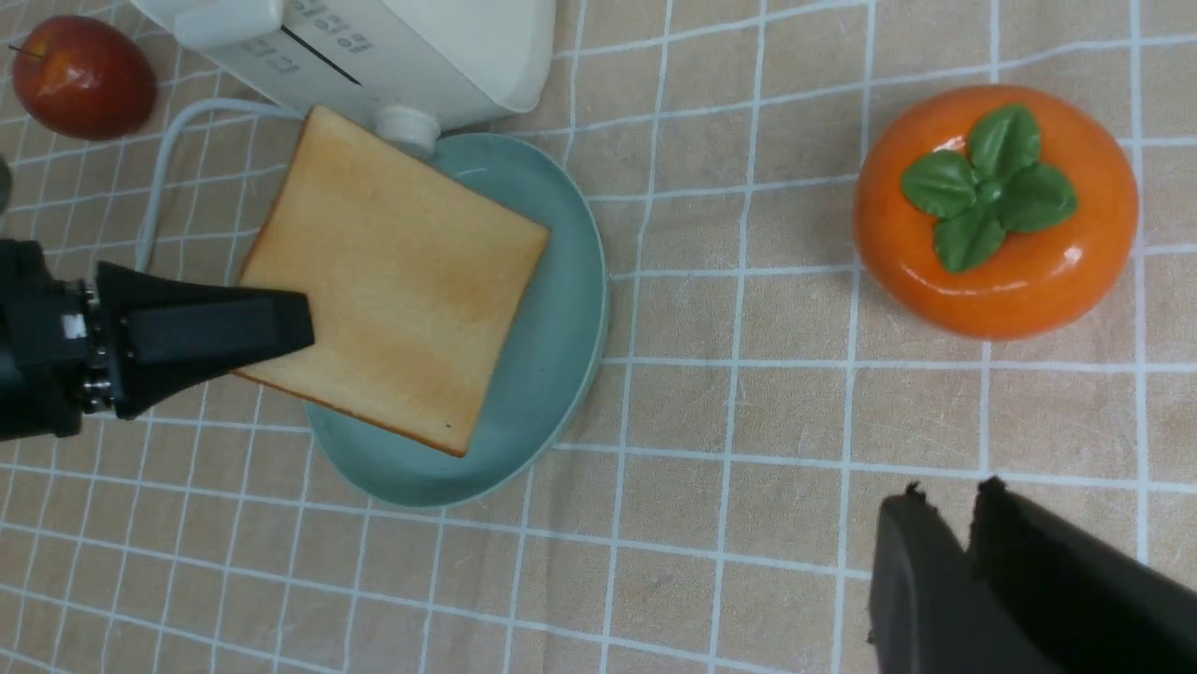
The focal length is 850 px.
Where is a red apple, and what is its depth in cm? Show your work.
Pixel: (85, 74)
Edges: (35, 119), (132, 42)
Size in pixels = √((132 - 35)² + (119 - 42)²) = 124 px
True size ≈ 8.2 cm
Distance from the camera = focal length × true size / size in pixels = 850 × 8.2 / 124 = 56.2 cm
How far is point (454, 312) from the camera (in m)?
0.370
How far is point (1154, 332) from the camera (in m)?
0.292
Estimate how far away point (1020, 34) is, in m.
0.335
